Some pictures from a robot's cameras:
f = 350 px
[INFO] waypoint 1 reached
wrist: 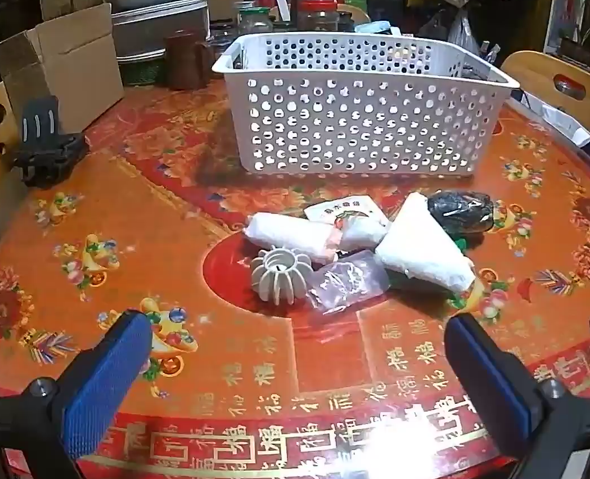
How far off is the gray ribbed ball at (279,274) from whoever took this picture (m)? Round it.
Roughly 0.23 m.
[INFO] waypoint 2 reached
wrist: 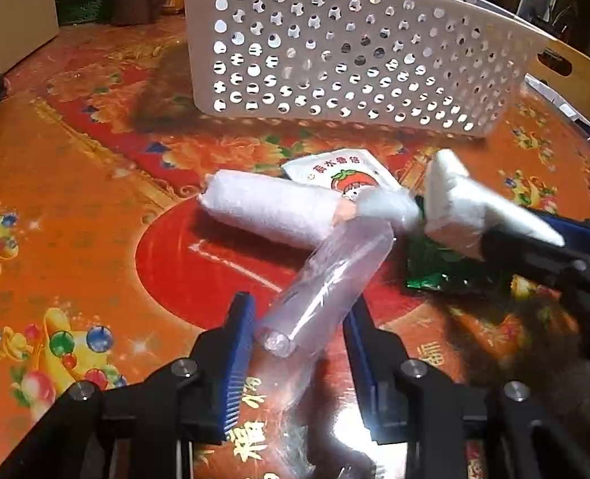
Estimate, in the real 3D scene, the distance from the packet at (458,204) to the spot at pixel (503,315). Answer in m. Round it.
Roughly 0.08 m.
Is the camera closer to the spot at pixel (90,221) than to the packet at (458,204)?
No.
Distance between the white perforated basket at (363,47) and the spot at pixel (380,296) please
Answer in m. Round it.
Roughly 0.16 m.
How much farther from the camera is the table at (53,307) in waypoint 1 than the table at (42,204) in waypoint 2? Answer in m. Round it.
0.06 m.
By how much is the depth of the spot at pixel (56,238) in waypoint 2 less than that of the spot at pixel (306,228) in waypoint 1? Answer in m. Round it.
0.10 m.
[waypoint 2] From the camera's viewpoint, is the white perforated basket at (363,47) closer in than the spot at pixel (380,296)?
No.
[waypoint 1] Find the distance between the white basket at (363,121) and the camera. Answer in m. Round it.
Roughly 0.30 m.
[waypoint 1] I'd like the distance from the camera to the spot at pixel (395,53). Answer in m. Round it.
Roughly 0.43 m.
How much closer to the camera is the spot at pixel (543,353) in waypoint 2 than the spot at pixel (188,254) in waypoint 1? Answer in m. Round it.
0.14 m.
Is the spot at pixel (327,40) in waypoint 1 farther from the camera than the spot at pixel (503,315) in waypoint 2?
Yes.
